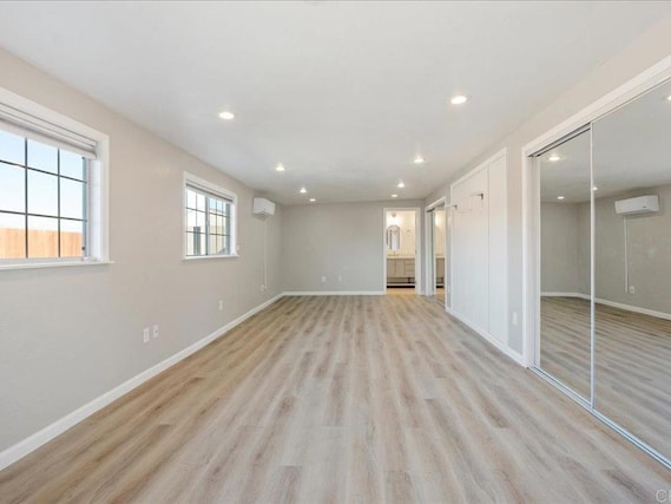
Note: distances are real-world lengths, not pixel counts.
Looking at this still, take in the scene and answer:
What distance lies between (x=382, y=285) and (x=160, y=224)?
5792 mm

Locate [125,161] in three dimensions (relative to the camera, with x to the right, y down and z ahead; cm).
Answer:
(-176, -76, 268)

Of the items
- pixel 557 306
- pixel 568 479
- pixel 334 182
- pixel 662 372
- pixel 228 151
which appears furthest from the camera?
pixel 334 182

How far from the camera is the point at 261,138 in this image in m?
3.25

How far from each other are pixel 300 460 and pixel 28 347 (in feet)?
5.57

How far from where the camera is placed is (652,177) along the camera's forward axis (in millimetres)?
2015

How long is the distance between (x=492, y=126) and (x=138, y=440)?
373 cm

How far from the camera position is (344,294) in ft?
26.5

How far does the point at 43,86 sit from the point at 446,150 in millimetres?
3589

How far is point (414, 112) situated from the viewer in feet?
8.71

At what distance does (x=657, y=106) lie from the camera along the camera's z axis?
1763 mm

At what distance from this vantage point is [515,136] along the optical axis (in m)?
3.12

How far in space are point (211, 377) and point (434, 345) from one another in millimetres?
2457

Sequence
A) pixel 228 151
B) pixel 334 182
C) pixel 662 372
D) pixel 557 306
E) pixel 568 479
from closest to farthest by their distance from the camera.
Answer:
1. pixel 568 479
2. pixel 662 372
3. pixel 557 306
4. pixel 228 151
5. pixel 334 182

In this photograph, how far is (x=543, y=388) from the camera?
8.31 ft

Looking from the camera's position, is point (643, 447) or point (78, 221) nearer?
point (643, 447)

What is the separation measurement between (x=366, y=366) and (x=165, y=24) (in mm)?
2951

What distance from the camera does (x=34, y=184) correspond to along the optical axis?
2030mm

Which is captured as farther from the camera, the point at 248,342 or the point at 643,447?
the point at 248,342

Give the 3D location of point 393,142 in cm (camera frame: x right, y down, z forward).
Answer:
(62, -118, 340)

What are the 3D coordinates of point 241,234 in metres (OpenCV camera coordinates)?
(-1.57, -0.29, 5.31)

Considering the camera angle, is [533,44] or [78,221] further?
[78,221]

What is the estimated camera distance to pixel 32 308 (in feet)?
6.23
